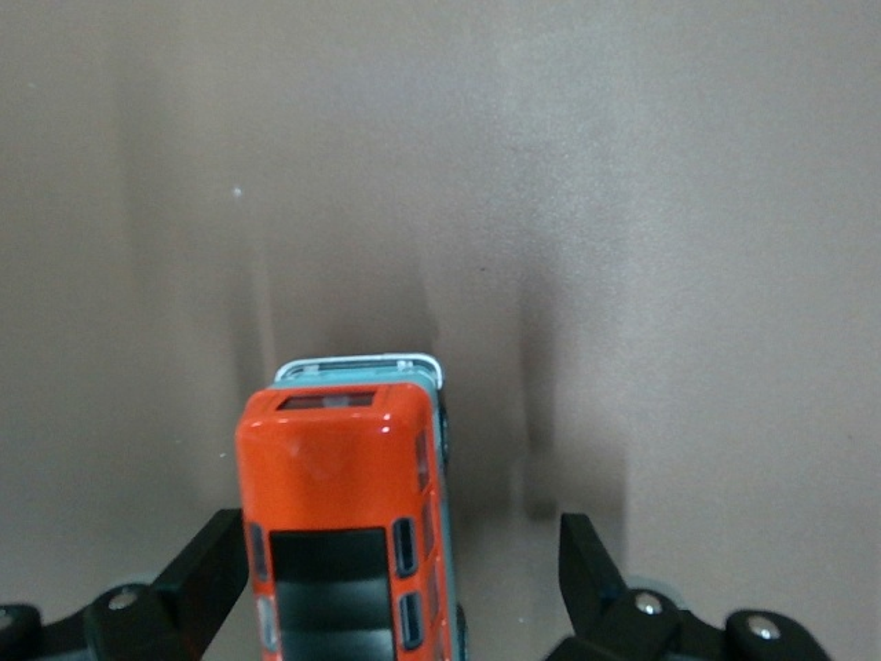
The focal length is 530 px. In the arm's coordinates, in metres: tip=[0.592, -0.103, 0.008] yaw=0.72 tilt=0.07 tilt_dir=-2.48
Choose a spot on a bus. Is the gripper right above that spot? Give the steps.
Bus: pixel (340, 444)
Where the gripper would land: (408, 526)
Error right in the picture ≈ -0.007 m
Error up in the picture ≈ 0.042 m
Picture right, in the arm's axes = (cos(yaw), sin(yaw)) = (cos(0.72), sin(0.72)) = (0.752, 0.659)
Picture up, in the arm's axes = (-sin(yaw), cos(yaw)) = (-0.659, 0.752)
Move = error right × picture right + error up × picture up = -0.007 × (0.752, 0.659) + 0.042 × (-0.659, 0.752) = (-0.033, 0.027) m
New position = tip + move = (0.592, -0.103) + (-0.033, 0.027) = (0.559, -0.076) m
Distance to move = √((-0.033)² + 0.027²) = 0.043 m
Lined up (within 0.02 m)? 0.043 ≥ 0.02, so no
